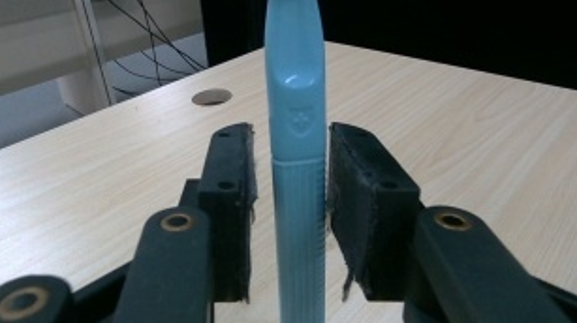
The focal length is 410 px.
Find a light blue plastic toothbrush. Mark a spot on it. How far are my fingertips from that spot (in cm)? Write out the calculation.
Where the fingertips would meet: at (292, 154), depth ≈ 11.4 cm
Light blue plastic toothbrush: at (294, 34), depth ≈ 8.1 cm
Forward = object depth − fingertip depth = 8.1 − 11.4 = -3.3 cm
Right of the fingertips ≈ -0.2 cm
Down from the fingertips ≈ -2.6 cm
Total distance = √(forward² + right² + down²) = √((-3.3)² + (-0.2)² + (-2.6)²) = 4.2 cm
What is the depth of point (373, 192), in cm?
7.5
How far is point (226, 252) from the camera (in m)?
0.079
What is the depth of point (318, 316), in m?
0.113
